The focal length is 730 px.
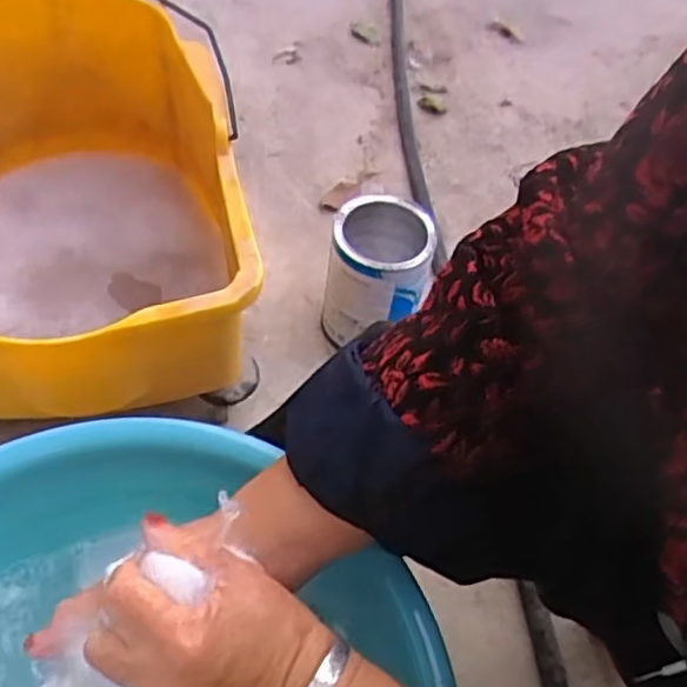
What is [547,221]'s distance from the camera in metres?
0.334

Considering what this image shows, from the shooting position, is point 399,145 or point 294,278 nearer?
point 294,278

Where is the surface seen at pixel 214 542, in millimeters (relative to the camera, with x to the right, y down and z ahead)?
(-64, 99, 360)

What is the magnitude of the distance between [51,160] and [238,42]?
660 millimetres

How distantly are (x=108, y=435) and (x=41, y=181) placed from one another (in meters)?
0.572

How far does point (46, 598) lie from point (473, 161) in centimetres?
102.2

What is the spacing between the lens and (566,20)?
1.662m

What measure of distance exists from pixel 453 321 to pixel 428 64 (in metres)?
1.245

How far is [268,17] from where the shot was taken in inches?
62.23

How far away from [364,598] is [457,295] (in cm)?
24.2

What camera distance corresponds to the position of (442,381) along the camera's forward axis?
0.362 metres

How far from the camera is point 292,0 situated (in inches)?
63.39

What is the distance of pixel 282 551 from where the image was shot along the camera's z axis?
378 millimetres

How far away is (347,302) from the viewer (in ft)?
3.006

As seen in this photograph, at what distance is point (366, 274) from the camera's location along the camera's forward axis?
855 millimetres

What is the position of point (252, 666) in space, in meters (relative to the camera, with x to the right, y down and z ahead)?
(-0.041, 0.145, 0.328)

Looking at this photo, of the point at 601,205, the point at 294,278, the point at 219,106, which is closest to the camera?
the point at 601,205

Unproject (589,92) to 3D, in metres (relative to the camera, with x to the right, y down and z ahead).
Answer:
(0.452, -0.461, 1.338)

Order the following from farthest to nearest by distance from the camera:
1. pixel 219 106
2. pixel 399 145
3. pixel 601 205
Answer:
pixel 399 145 > pixel 219 106 > pixel 601 205

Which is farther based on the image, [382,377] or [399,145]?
[399,145]

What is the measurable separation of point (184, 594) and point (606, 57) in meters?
1.507

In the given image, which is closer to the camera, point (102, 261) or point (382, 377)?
point (382, 377)

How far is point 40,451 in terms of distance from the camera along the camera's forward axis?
46.5 centimetres
